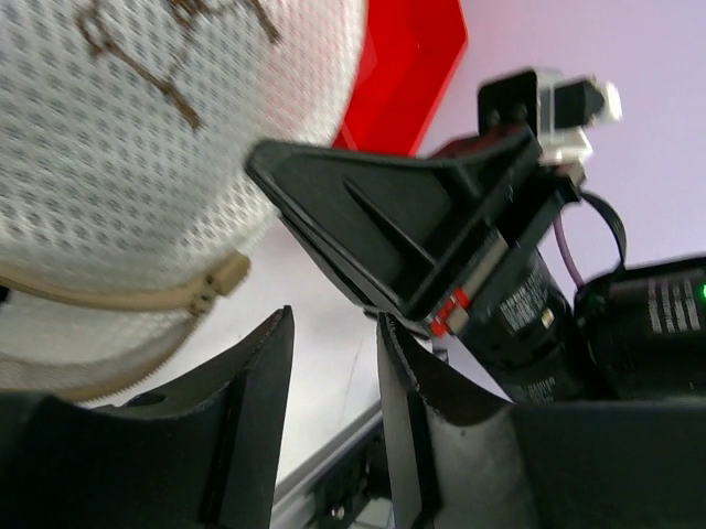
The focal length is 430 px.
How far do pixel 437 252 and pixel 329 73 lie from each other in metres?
0.078

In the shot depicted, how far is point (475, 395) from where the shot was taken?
3.05 inches

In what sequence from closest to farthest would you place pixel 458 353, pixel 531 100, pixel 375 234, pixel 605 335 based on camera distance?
pixel 375 234 < pixel 605 335 < pixel 531 100 < pixel 458 353

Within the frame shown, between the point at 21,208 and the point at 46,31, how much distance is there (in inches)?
1.46

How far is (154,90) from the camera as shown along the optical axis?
0.106 meters

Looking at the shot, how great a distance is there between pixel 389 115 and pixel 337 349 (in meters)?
0.293

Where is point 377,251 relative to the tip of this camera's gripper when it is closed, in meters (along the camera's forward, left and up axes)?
(0.018, -0.016, 0.024)

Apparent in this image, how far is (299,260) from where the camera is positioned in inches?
16.02

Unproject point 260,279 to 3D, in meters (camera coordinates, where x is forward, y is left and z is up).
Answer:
(0.362, 0.076, -0.010)

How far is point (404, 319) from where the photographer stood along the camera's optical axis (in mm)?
165

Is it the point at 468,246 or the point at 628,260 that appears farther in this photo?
the point at 628,260

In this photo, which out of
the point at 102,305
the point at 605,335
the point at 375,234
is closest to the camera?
the point at 102,305

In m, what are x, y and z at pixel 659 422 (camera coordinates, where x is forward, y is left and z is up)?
(0.032, -0.023, -0.012)

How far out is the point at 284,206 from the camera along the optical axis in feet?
0.493

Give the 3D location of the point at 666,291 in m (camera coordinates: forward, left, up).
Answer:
(0.182, -0.134, -0.010)

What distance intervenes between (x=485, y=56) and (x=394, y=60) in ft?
0.490

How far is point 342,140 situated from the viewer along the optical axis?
33.8 cm

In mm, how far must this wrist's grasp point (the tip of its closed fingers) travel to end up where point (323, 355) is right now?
297

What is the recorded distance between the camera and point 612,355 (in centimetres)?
19.0

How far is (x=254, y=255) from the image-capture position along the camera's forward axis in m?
0.357

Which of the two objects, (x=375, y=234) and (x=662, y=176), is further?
(x=662, y=176)

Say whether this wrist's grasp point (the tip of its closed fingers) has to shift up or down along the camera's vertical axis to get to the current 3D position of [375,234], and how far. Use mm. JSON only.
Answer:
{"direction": "up", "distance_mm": 31}

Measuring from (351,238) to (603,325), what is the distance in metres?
0.124

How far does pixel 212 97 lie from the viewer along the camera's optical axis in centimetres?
11.9

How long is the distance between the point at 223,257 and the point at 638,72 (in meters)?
0.634

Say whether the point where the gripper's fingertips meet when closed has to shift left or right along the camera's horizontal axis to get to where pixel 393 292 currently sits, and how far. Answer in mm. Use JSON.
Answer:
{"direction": "right", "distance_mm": 22}

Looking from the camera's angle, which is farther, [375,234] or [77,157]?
[375,234]
